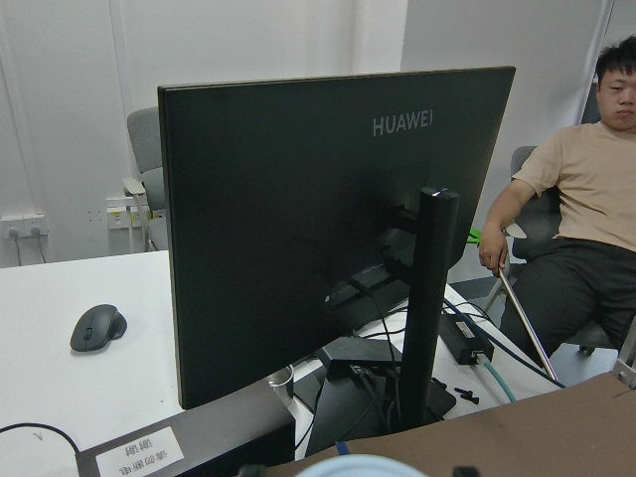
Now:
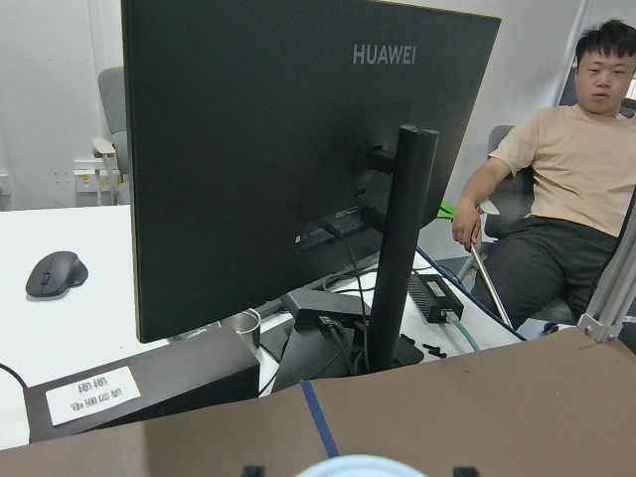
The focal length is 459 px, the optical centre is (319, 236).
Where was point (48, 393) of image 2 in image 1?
[98, 456]
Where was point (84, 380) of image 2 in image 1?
[131, 442]
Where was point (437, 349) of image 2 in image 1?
[469, 393]
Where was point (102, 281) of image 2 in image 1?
[141, 331]
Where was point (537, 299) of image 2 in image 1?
[570, 324]
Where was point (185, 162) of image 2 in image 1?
[220, 246]
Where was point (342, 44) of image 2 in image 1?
[362, 120]
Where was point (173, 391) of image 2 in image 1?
[214, 452]
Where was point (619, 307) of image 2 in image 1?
out of view
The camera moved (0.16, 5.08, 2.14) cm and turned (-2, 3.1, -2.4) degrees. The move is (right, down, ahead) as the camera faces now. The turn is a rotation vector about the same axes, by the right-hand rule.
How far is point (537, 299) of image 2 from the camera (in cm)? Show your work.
Same point in image 1: (570, 324)
Lens distortion: small
Corrected for the turn = (570, 324) rotated by (2, -3.1, 2.4) degrees = (534, 315)
Shift in y = 315 - 299 = 16 px
Pixels from centre = 315 - 236 = 79 px
Depth = (focal length * move down - pixels from centre * move ahead) / shift = (459 * 5.08 - 79 * 2.14) / 16 = (2331.72 - 169.06) / 16 = 2162.66 / 16 = 135.2 cm
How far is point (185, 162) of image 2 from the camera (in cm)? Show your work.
Same point in image 1: (220, 246)
Lens distortion: small
Corrected for the turn = (220, 246) rotated by (2, -3.1, 2.4) degrees = (194, 225)
Shift in y = 225 - 162 = 63 px
Pixels from centre = 225 - 236 = -11 px
Depth = (focal length * move down - pixels from centre * move ahead) / shift = (459 * 5.08 - (-11) * 2.14) / 63 = (2331.72 - (-23.54)) / 63 = 2355.26 / 63 = 37.4 cm
